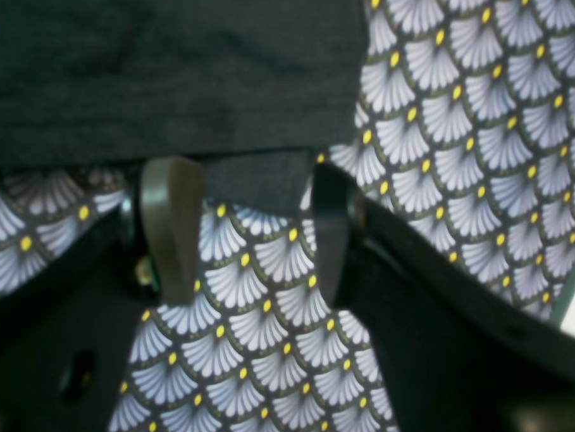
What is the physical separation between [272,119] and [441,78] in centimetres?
9.2

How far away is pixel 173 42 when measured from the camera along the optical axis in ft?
0.443

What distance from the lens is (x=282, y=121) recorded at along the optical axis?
0.512 feet

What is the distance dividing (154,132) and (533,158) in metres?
0.202

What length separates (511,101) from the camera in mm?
195

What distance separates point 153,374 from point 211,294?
5.0 cm

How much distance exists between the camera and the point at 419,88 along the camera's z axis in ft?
0.591

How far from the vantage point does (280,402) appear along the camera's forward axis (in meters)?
0.195

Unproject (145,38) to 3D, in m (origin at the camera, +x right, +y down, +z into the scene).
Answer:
(-0.057, -0.071, 0.132)

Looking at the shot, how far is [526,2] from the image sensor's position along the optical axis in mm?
187

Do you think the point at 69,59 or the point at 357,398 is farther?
the point at 357,398

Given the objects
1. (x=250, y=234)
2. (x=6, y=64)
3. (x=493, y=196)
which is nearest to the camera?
(x=6, y=64)

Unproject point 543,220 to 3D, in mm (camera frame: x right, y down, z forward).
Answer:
(149, 3, 217)

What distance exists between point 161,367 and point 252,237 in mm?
80

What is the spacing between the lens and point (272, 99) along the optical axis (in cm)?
15.2

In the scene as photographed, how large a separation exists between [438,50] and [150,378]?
0.218 metres

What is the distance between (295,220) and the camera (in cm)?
17.6

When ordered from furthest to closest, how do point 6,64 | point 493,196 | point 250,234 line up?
point 493,196 → point 250,234 → point 6,64

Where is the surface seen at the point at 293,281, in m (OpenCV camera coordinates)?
(0.003, 0.034, 0.182)

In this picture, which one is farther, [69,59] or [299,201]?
[299,201]

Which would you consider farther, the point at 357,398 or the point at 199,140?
the point at 357,398

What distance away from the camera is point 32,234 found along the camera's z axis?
0.138m

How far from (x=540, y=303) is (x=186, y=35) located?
0.255 meters
